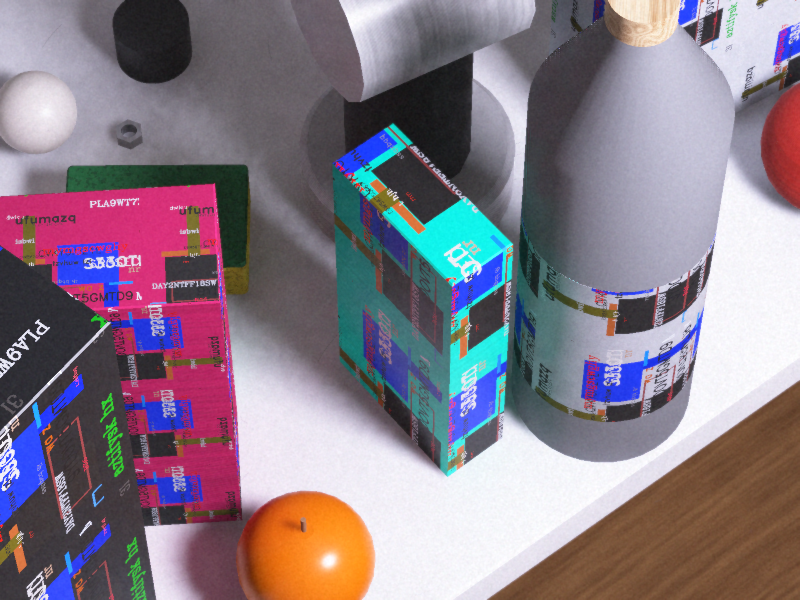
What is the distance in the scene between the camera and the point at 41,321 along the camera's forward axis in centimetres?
110.3

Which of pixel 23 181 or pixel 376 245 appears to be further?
pixel 23 181

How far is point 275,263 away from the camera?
1483mm

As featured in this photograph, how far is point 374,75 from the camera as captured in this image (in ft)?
4.394

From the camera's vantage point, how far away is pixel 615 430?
1.395 metres

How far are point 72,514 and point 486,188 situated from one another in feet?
1.206

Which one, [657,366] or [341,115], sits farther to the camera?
[341,115]

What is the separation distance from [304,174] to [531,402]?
0.560ft

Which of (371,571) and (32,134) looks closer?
(371,571)

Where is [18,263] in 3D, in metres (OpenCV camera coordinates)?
(-0.145, -0.014, 1.117)

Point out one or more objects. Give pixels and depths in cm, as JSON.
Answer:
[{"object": "cylinder", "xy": [152, 39], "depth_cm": 152.4}, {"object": "ball", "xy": [36, 112], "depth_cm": 148.5}]

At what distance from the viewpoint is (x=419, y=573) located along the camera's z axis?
4.560 ft

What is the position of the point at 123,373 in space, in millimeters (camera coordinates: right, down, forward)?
(-121, 32, 1281)

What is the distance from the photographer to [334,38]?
135.2 centimetres

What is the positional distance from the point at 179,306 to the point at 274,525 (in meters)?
0.147

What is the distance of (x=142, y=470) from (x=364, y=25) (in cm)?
22.9

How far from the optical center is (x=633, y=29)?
1178 mm

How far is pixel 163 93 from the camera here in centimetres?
153.9
